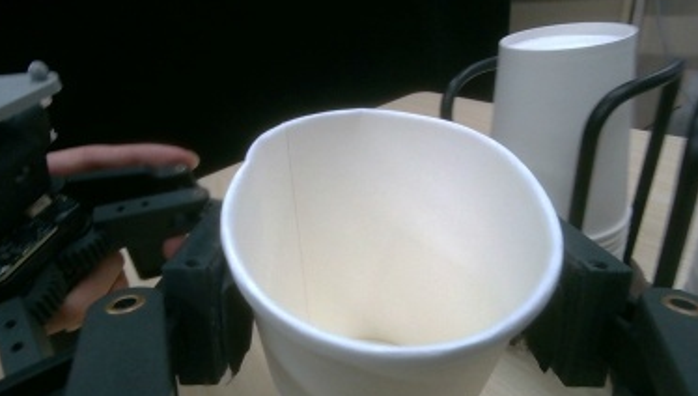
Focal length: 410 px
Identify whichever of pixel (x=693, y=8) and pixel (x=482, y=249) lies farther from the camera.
pixel (x=693, y=8)
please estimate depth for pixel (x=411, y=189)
10.0 cm
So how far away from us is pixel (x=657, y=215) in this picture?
28.3 cm
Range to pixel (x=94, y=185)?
17.8 cm
